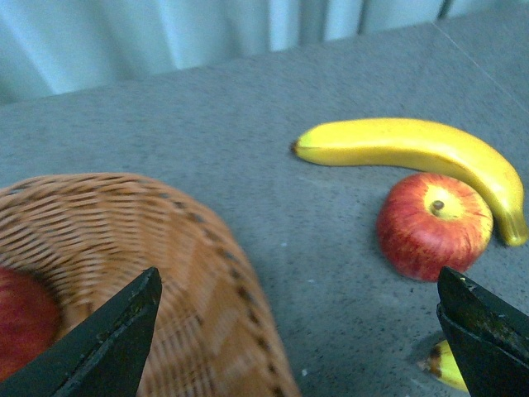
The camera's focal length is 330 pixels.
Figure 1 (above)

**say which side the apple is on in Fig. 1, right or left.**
Right

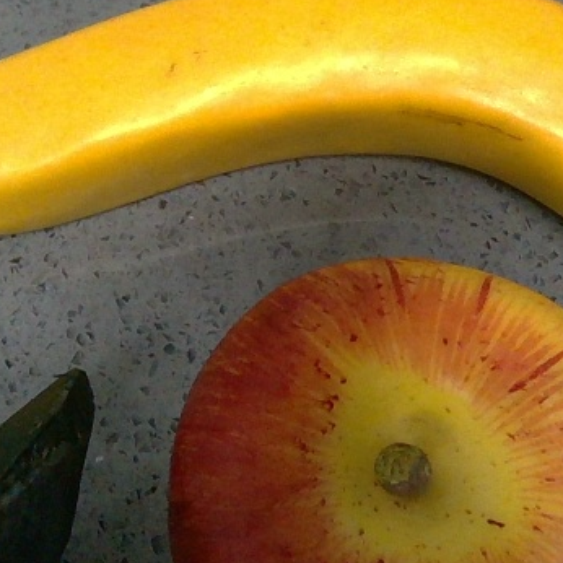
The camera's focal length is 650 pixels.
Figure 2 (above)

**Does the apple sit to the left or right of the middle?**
Right

